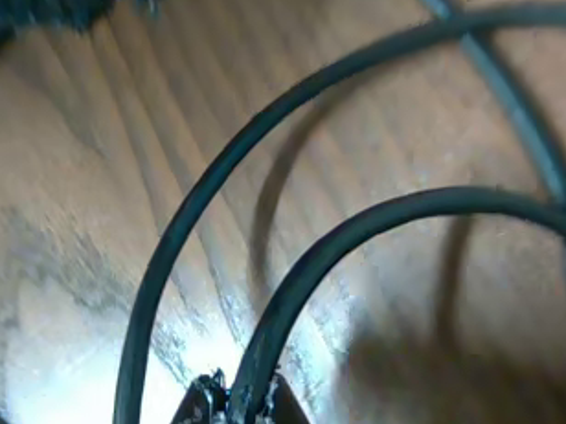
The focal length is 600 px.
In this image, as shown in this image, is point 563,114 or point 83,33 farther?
point 83,33

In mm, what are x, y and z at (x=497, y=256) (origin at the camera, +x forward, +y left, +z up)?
(122, -42, -9)

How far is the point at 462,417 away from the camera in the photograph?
12.0 centimetres

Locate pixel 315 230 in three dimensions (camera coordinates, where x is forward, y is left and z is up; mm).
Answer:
(132, -7, -4)

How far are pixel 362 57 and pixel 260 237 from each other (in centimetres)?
4.6

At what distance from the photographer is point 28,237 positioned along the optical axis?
0.493 feet

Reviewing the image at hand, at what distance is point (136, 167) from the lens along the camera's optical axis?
0.145 meters

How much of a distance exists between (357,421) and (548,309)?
0.043m

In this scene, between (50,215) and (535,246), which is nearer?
(535,246)

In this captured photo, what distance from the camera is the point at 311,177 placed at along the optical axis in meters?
0.134

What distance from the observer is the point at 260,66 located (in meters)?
0.140

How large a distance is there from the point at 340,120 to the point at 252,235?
32 mm

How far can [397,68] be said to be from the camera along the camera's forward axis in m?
0.132

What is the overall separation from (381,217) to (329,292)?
0.065 feet

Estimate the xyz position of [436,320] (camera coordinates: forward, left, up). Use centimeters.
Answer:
(12.3, -3.1, -2.2)

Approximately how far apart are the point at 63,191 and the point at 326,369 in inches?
3.12

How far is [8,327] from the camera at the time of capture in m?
0.149

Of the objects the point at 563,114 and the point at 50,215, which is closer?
the point at 563,114

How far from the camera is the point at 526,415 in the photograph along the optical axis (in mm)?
117

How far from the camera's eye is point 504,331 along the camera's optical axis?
12.0 centimetres

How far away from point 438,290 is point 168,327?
2.38 inches
